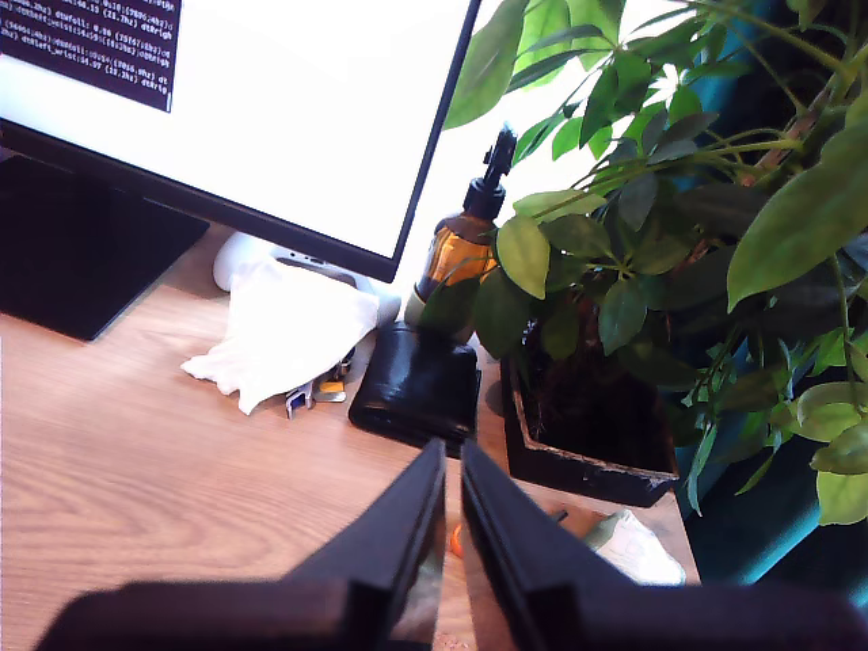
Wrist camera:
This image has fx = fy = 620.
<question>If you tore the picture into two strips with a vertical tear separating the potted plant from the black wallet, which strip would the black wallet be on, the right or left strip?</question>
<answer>left</answer>
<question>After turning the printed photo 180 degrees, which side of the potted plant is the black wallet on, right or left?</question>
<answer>right</answer>
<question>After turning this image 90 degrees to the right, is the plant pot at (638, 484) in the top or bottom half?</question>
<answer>bottom</answer>
